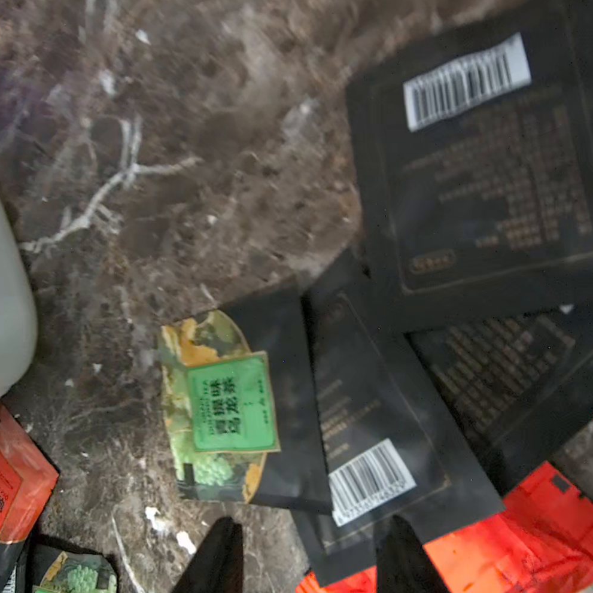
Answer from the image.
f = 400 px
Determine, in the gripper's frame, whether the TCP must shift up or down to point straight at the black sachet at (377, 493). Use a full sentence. To aim directly at the black sachet at (377, 493), the end effector must shift, in its own frame, down.
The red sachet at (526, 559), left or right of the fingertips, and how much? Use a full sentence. In the left-right direction, the red sachet at (526, 559) is displaced from the claw by 65 mm to the right.
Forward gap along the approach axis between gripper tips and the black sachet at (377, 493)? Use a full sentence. The forward distance from the fingertips along the tool axis to the black sachet at (377, 493) is 36 mm.
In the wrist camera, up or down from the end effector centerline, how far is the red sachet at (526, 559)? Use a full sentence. On the wrist cam picture, the red sachet at (526, 559) is away from where the fingers aim, vertically, by 29 mm down.
